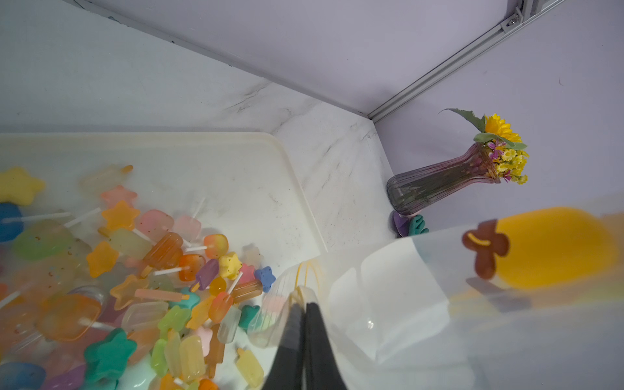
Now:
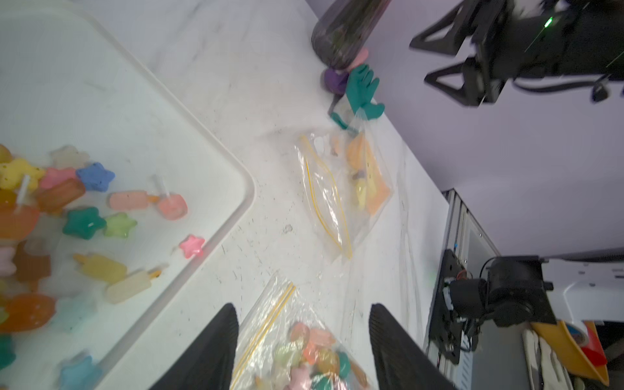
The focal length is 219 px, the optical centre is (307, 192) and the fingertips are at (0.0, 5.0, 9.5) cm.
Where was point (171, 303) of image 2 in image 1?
out of view
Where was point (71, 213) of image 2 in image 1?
[246, 307]
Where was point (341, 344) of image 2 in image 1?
out of view
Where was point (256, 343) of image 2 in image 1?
out of view
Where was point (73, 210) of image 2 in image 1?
[248, 305]
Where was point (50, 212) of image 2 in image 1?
[235, 304]
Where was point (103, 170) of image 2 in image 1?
[272, 276]
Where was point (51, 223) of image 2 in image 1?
[233, 312]
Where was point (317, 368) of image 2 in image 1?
out of view
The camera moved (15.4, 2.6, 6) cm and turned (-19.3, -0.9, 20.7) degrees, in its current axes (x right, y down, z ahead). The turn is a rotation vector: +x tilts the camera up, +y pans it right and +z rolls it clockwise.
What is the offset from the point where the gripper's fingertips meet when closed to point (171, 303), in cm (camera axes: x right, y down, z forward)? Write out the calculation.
Match in image 1: out of view, so can't triangulate
Depth by eye: about 19.1 cm
Right of the camera: about -11.8 cm
Down from the camera: about 9.1 cm
From the fingertips = (right, down, depth) - fingertips = (-11.8, 9.1, 19.1) - (0.0, 5.0, 9.5) = (-11.8, 4.1, 9.6) cm
Would the fingertips close on that exact spot? no
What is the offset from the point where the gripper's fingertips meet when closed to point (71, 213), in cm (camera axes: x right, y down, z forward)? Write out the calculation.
Match in image 1: (246, 307)
Lens distortion: small
With the camera's turn undone = (246, 307) rotated by (19.3, 0.9, -20.7) degrees = (283, 237)
Disparity in x = 283 - 71 = 212 px
Pixels from centre = 283 - 307 = -24 px
Depth = (focal length * move right - pixels from centre * move ahead) / disparity = (219 * 15.4 - (-24) * 6) / 212 = (3372.6 - (-144)) / 212 = 3516.6 / 212 = 16.6 cm
Right of the camera = (x - centre x) * depth / focal length = (71 - 307) * 16.6 / 219 = -17.9 cm
Down from the camera = (y - centre y) * depth / focal length = (213 - 192) * 16.6 / 219 = 1.6 cm
From the fingertips = (right, down, depth) - fingertips = (-17.9, 1.6, 16.6) - (0.0, 5.0, 9.5) = (-17.9, -3.4, 7.1) cm
Would the fingertips close on that exact spot? no
